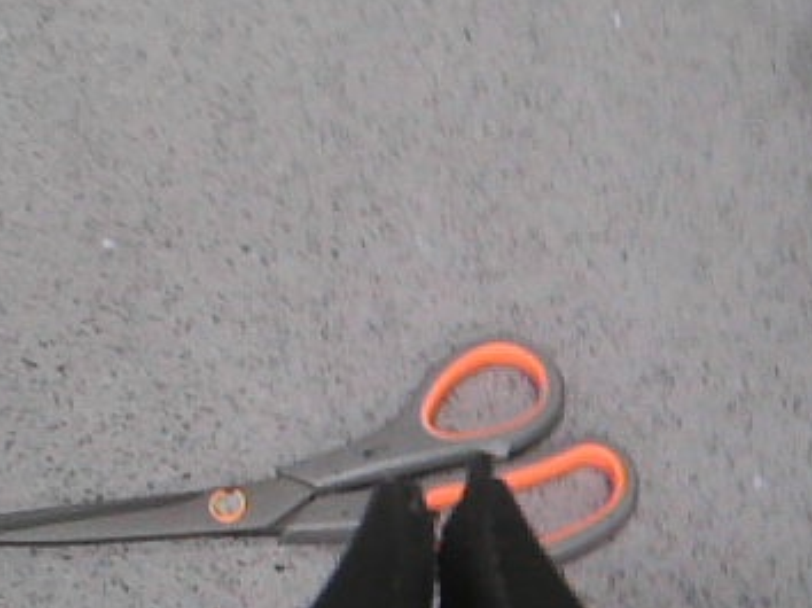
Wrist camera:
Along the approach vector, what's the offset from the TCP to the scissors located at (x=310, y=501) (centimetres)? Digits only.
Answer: 18.7
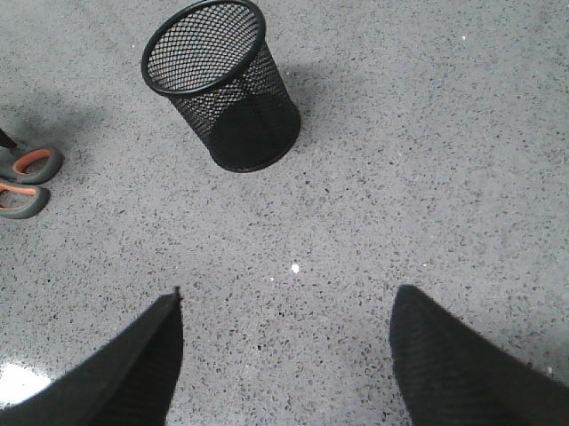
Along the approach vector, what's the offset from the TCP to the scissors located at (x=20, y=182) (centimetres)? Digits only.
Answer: 30.5
